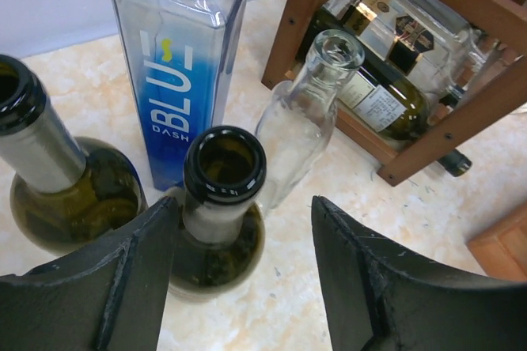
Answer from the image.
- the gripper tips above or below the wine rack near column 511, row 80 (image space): Below
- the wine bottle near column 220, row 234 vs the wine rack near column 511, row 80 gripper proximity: The wine bottle
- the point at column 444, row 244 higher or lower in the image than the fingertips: Lower
